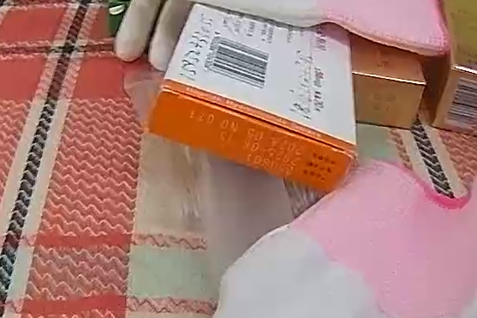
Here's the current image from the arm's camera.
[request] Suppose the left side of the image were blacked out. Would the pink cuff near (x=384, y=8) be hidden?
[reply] no
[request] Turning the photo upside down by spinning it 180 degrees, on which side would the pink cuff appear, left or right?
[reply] left
